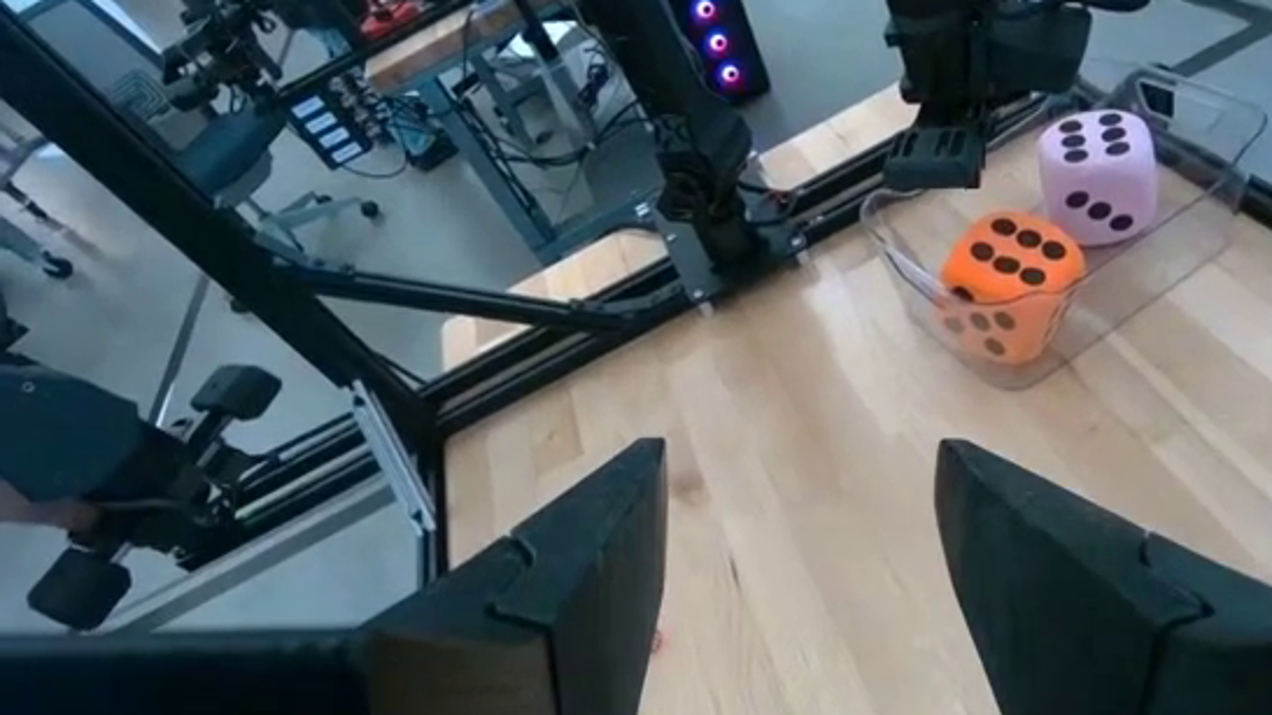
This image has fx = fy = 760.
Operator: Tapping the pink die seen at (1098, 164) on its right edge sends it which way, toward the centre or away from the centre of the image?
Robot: toward the centre
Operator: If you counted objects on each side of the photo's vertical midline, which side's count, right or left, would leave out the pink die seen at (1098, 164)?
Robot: left
